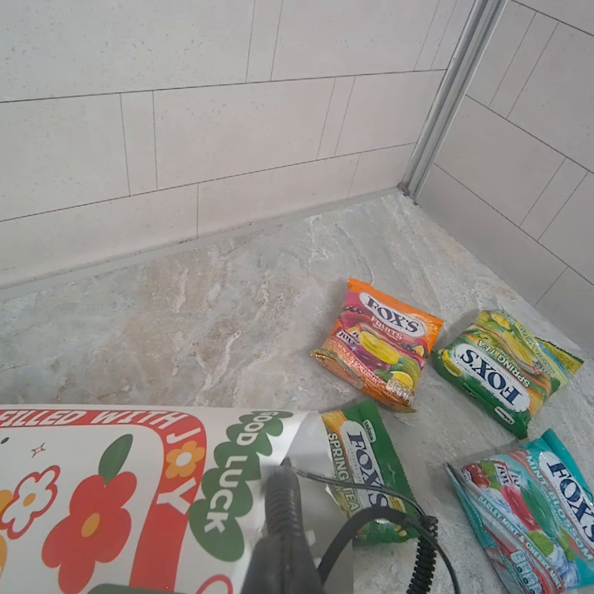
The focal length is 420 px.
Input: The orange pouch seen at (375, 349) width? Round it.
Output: 12 centimetres
